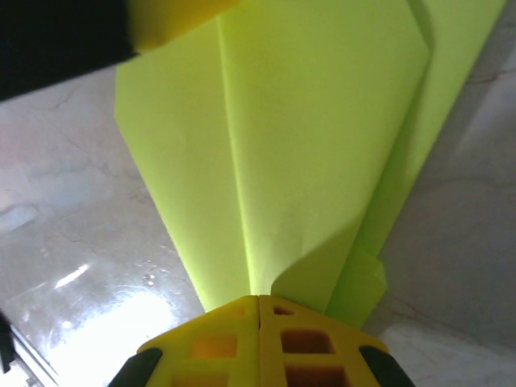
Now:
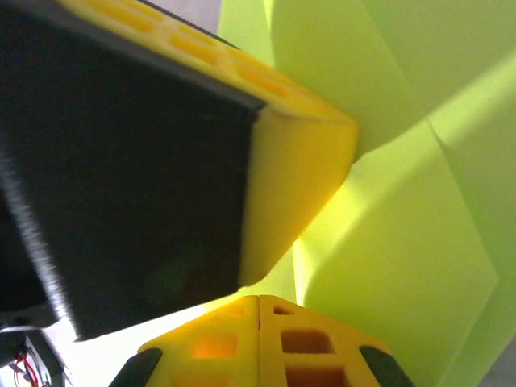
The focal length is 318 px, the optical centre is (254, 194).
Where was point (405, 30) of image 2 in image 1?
out of view
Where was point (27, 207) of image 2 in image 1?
out of view
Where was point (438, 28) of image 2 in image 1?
out of view
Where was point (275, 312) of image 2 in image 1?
on the gripper
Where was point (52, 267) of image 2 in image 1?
out of view
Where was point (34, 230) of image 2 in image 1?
out of view
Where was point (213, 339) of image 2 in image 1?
moved
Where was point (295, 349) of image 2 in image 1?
on the gripper
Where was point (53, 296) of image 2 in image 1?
out of view
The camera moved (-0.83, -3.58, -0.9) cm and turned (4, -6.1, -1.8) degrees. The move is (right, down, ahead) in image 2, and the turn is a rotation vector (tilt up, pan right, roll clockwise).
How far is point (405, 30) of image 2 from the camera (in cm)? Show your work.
In image 1: out of view, so can't triangulate
Estimated depth ≈ 6.4 cm
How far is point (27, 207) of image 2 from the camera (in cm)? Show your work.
In image 1: out of view, so can't triangulate
Estimated depth ≈ 3.9 cm
